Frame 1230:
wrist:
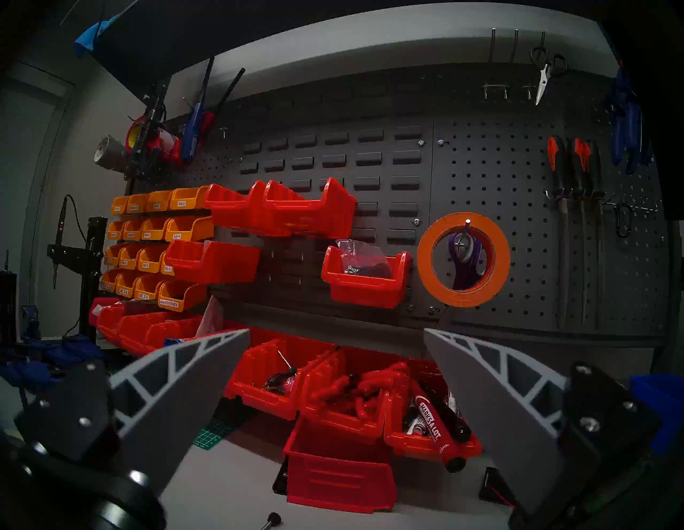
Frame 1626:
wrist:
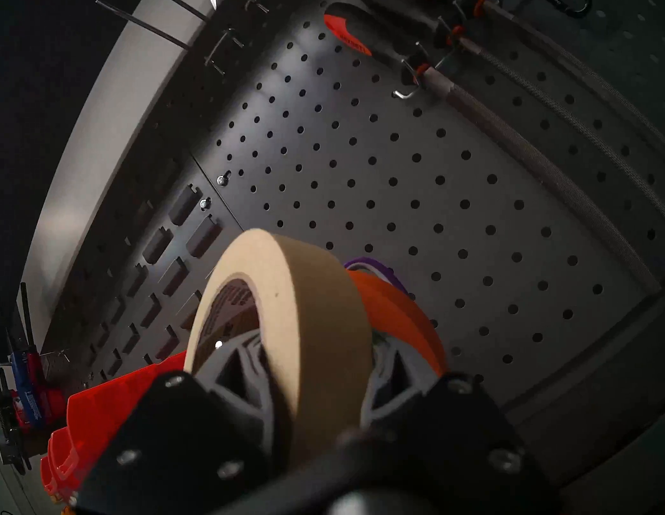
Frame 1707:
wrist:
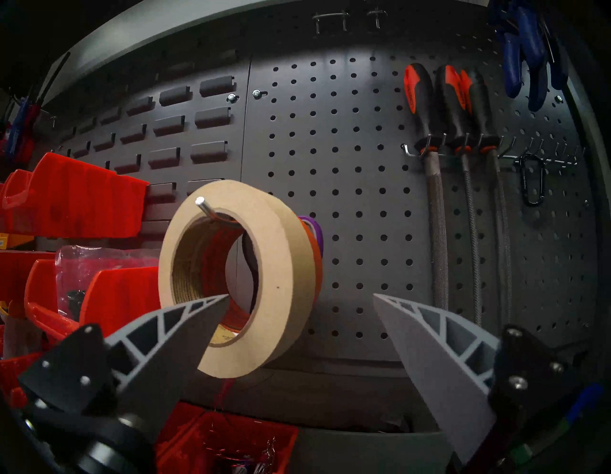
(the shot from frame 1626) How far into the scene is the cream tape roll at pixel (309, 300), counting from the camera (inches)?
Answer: 3.7
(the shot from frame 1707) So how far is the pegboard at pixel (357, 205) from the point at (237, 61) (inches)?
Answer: 10.6
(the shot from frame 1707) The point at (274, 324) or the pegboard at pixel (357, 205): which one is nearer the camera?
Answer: point at (274, 324)
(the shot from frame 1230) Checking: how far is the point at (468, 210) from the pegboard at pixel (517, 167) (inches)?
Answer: 4.5
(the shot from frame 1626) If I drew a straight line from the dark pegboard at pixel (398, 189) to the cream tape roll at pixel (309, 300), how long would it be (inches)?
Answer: 6.8
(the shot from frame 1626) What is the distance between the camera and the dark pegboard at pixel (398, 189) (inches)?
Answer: 9.5
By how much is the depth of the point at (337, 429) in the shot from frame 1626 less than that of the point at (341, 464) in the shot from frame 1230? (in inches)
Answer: 7.3
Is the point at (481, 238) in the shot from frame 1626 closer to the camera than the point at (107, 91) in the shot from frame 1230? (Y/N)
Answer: Y
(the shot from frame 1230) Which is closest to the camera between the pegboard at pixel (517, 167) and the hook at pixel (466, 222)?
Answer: hook
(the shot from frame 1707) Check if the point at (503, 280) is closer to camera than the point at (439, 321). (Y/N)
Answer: N
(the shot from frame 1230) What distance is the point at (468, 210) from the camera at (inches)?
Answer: 17.0
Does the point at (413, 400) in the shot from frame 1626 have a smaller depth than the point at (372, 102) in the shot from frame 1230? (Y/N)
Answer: Y
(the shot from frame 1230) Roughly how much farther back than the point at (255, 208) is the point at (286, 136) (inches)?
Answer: 6.9
